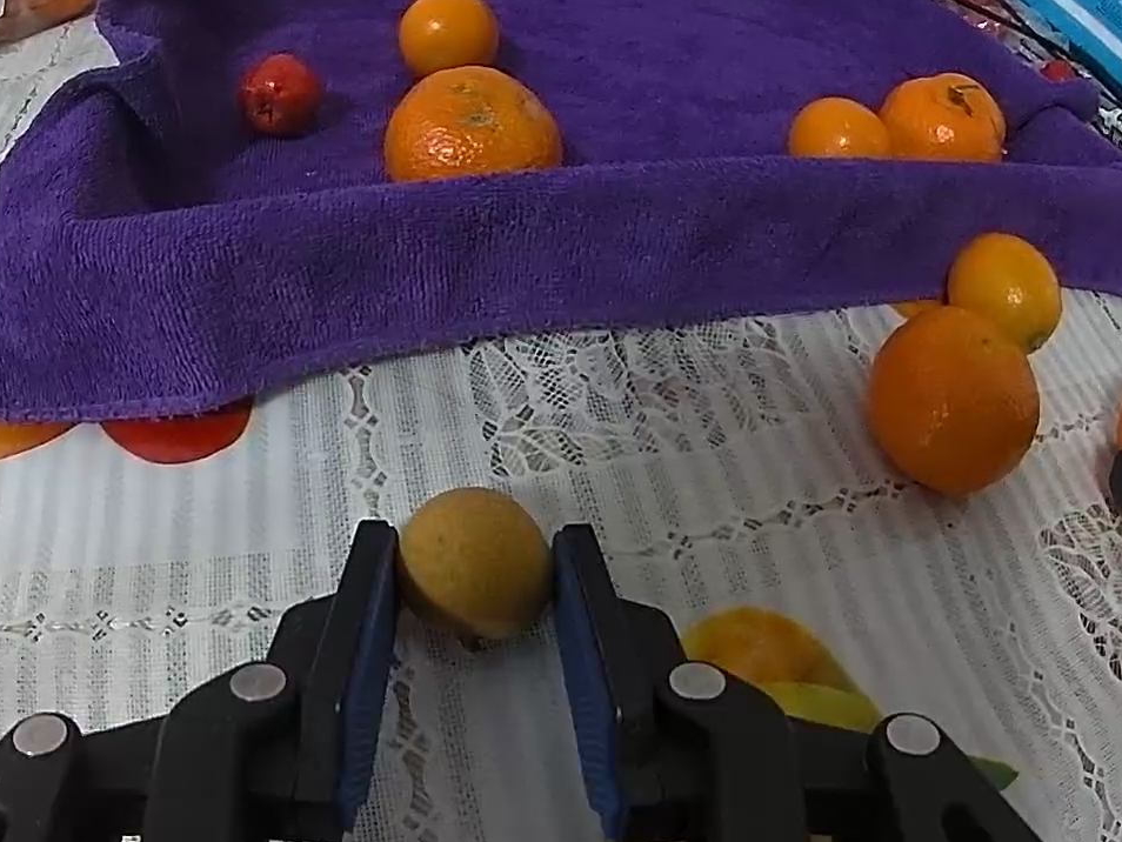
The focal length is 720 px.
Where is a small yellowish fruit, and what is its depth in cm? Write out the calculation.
Position in the image: (475, 580)
Edge pixels: (475, 487), (475, 642)
Span in the image = 642 - 487 = 155 px
Real span ≈ 2.5 cm
Distance from the camera = focal length * real span / span in the image = 720 * 2.5 / 155 = 11.6 cm
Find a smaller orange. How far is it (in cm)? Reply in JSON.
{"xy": [446, 31], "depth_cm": 20.7}
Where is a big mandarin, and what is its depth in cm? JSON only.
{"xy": [473, 125], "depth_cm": 15.7}
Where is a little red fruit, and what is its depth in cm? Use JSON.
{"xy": [279, 95], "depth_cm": 19.0}
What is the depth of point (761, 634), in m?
0.119
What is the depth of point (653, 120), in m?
0.217
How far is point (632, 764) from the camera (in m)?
0.067
